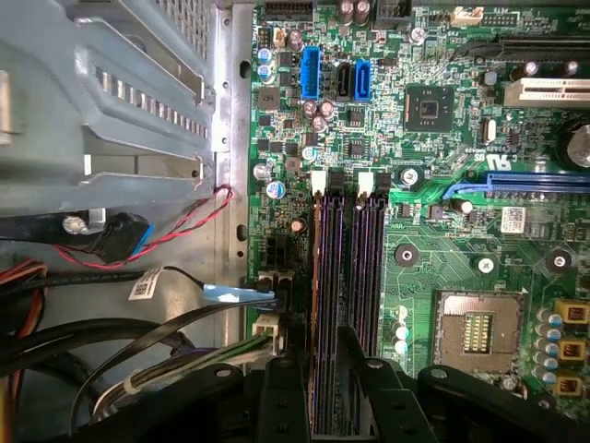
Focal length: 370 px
Q: What's the camera depth reading for the motherboard at [461, 232]? A rough figure will do.
A: approximately 18 cm
Q: Range to pixel [297, 421]? A rough figure will do.
A: approximately 8 cm
Q: depth of pixel [33, 84]
A rough figure will do.
A: approximately 7 cm
